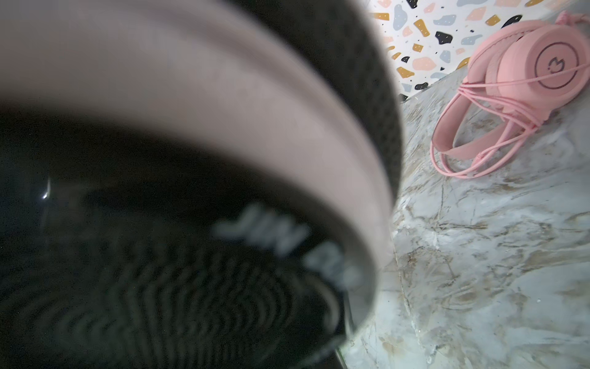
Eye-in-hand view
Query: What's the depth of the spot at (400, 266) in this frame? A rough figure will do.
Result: 41 centimetres, roughly.
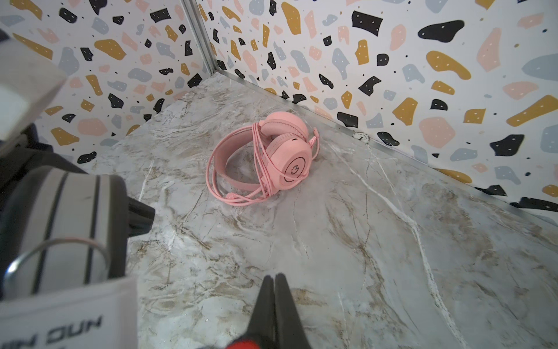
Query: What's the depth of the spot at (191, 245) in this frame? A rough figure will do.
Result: 37 centimetres, roughly.
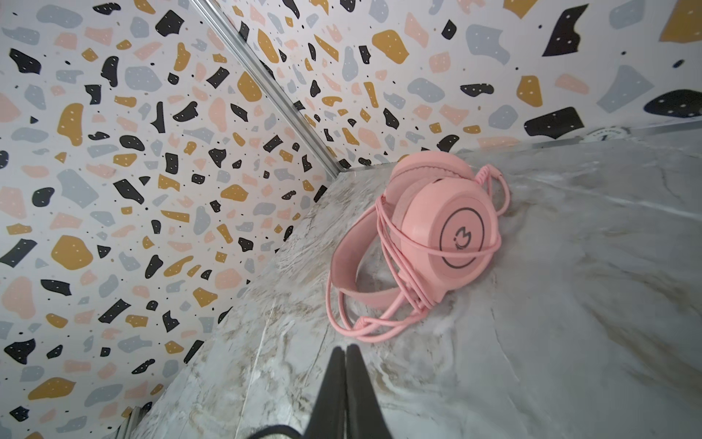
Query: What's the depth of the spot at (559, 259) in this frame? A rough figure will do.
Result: 21 centimetres, roughly.
